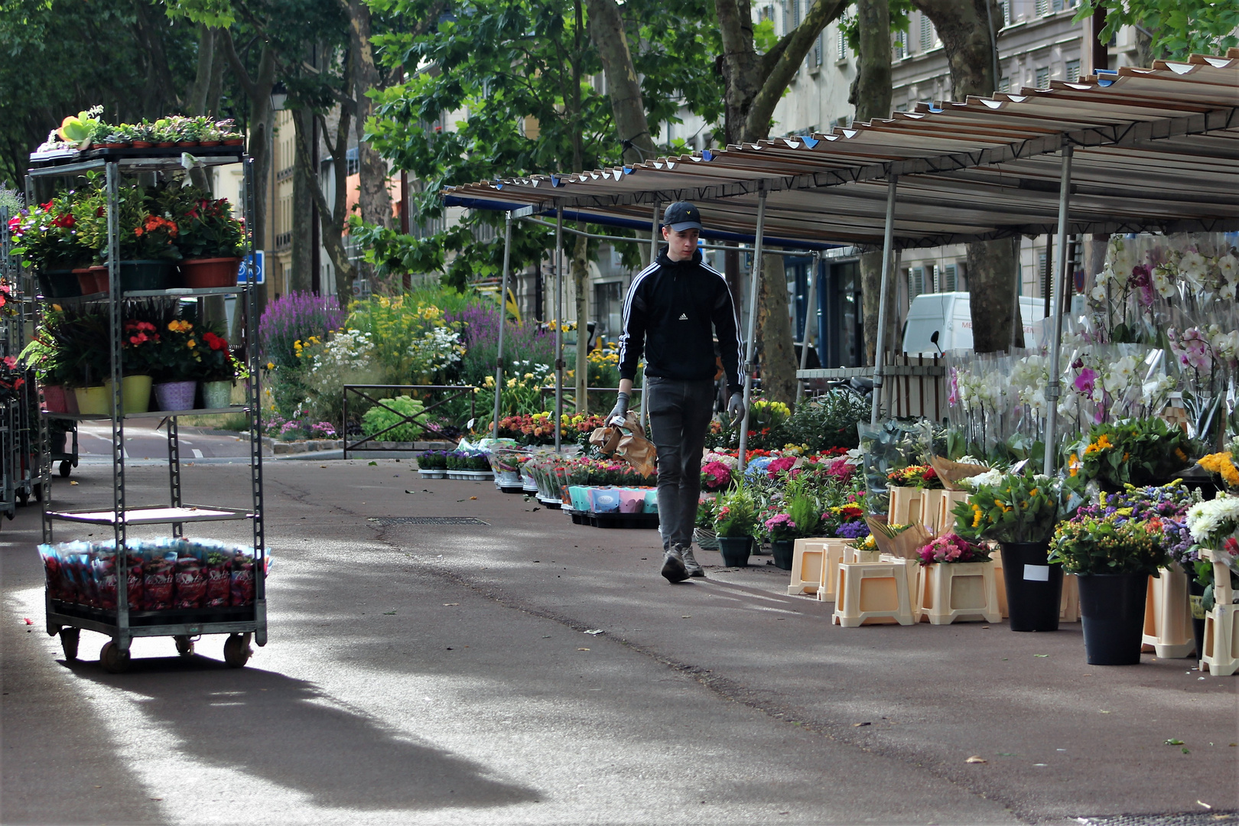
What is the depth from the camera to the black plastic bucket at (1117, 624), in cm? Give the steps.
Opposite edges: (1113, 574), (1113, 664)
True span across the line of sight ≈ 37.5 cm
Span in the image = 664 - 574 = 90 px
Focal length ≈ 3460 px
Depth = focal length * true span / span in the image = 3460 * 37.5 / 90 = 1441.7 cm
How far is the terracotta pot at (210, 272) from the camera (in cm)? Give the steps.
Opposite edges: (181, 273), (238, 271)
True span across the line of sight ≈ 24.3 cm
Span in the image = sqrt((238 - 181)^2 + (273 - 271)^2) = 57 px
Depth = focal length * true span / span in the image = 3460 * 24.3 / 57 = 1475.1 cm
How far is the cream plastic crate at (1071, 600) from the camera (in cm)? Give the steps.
Opposite edges: (1070, 574), (1070, 622)
True span across the line of sight ≈ 23.3 cm
Span in the image = 622 - 574 = 48 px
Depth = focal length * true span / span in the image = 3460 * 23.3 / 48 = 1679.5 cm
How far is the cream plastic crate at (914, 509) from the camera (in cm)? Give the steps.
Opposite edges: (889, 506), (939, 511)
True span across the line of sight ≈ 29.8 cm
Span in the image = sqrt((939 - 889)^2 + (511 - 506)^2) = 50 px
Depth = focal length * true span / span in the image = 3460 * 29.8 / 50 = 2062.2 cm
